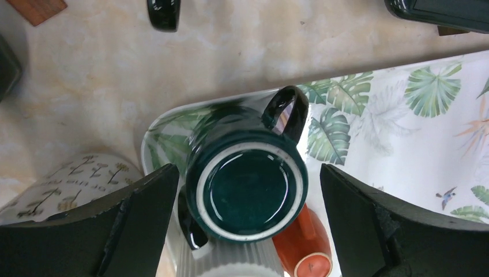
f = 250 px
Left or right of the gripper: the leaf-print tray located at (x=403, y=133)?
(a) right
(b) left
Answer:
a
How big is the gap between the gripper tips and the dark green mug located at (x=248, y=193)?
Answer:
1.9 cm
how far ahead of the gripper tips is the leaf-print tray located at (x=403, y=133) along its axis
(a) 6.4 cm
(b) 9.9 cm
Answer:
b
